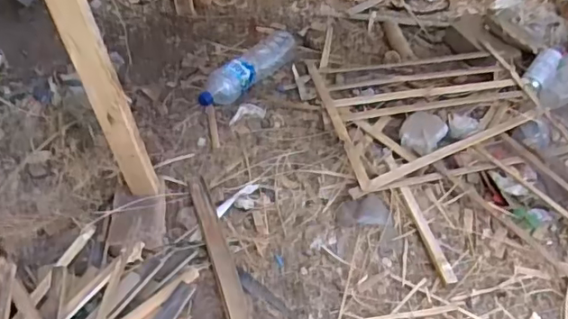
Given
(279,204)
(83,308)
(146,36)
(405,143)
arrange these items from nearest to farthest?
1. (83,308)
2. (279,204)
3. (405,143)
4. (146,36)

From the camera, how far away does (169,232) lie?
40.50 inches

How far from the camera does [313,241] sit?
3.247 feet

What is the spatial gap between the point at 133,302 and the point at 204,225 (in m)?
0.198

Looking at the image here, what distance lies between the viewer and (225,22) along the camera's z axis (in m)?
1.611

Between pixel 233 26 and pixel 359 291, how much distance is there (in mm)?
943

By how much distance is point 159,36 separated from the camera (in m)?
1.534

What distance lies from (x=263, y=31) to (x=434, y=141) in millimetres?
643

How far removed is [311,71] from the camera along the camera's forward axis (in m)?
1.390

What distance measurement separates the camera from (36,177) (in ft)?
3.655

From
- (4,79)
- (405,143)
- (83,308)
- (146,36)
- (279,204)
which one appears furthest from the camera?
(146,36)

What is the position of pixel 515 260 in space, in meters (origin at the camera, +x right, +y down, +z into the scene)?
(0.415, 0.182, 0.973)

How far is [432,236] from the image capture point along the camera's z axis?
100.0 cm

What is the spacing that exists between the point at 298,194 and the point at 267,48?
0.439 meters

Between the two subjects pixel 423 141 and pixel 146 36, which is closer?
pixel 423 141

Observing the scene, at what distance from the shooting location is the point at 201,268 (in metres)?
0.964

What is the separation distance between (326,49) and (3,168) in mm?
821

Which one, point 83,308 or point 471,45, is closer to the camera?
point 83,308

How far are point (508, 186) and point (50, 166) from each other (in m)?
0.937

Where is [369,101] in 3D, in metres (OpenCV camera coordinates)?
(0.203, -0.139, 1.303)

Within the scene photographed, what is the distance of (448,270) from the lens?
0.946 m

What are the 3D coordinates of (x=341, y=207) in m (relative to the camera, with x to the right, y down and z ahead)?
(0.112, 0.094, 1.061)

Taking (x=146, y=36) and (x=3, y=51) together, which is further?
(x=146, y=36)
